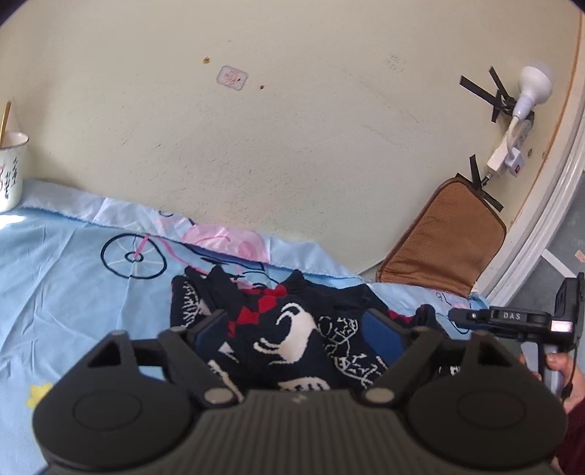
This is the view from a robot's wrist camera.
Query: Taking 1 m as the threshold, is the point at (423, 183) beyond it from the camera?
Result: No
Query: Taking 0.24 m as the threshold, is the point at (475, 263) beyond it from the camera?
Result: Yes
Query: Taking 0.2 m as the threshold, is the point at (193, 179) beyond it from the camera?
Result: Yes
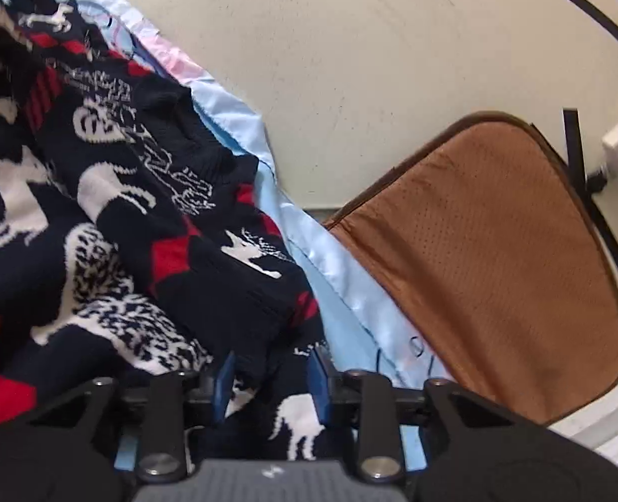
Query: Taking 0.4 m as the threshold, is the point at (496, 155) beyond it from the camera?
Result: No
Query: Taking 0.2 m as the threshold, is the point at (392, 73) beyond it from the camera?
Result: Yes
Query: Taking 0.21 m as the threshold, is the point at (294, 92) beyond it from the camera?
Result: Yes
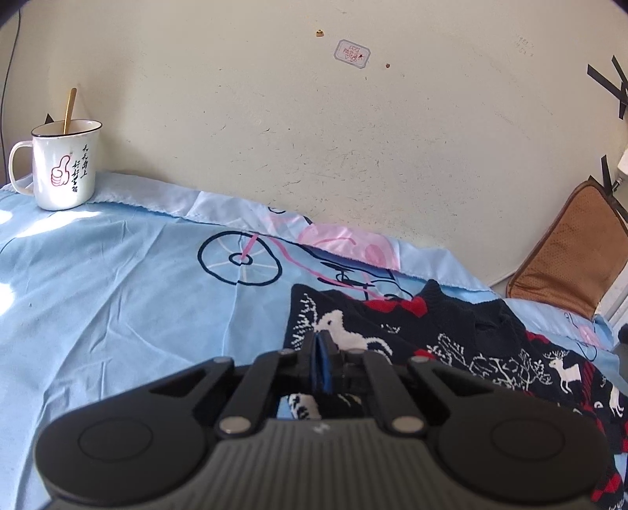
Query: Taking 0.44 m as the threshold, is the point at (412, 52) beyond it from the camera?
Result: No
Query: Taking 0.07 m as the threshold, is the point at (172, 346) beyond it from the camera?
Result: Yes
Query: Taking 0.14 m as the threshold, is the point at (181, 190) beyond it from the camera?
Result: Yes
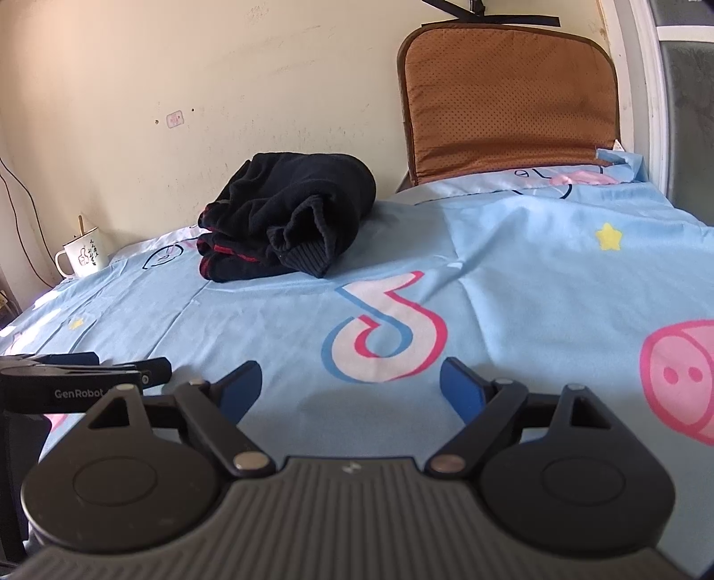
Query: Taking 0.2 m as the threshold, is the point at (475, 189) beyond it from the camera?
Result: Yes
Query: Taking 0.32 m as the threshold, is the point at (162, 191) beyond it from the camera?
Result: Yes
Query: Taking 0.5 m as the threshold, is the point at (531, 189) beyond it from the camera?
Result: No
